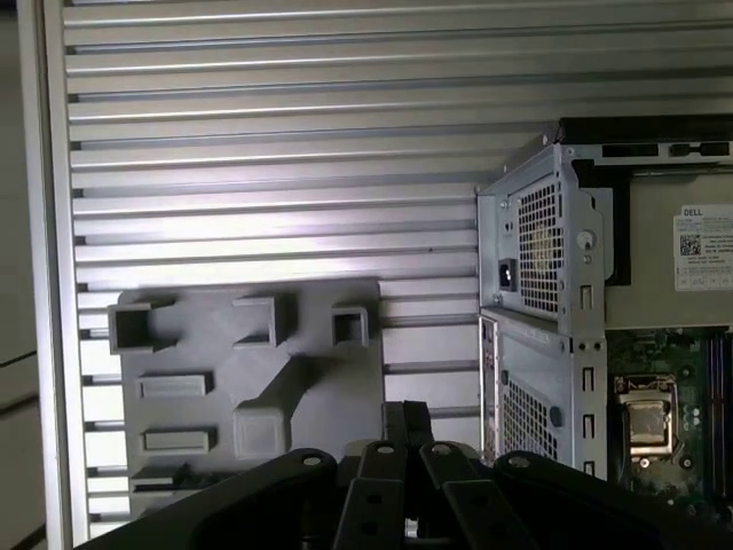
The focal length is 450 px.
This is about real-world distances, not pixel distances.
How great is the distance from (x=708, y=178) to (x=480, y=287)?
0.581 ft

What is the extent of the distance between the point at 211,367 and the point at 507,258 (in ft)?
0.83

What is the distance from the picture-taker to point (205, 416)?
0.37 m

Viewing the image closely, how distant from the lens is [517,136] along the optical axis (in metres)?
0.37

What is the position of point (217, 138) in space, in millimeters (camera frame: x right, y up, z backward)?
(-125, 118, -376)

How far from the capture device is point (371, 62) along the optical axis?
0.37 m

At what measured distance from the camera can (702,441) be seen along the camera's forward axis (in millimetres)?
369

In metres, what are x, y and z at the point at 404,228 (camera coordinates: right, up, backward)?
(0.031, 0.043, -0.377)

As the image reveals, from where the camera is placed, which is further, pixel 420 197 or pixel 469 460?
pixel 420 197

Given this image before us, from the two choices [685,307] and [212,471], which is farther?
[212,471]

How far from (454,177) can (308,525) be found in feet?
1.04

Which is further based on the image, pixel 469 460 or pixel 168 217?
pixel 168 217

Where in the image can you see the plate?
(253, 391)

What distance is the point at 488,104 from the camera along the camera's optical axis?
1.221 feet

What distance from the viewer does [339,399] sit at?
376 millimetres

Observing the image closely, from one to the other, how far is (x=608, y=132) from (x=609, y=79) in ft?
0.68

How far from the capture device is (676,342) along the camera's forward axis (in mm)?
367

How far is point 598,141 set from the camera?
0.21 meters
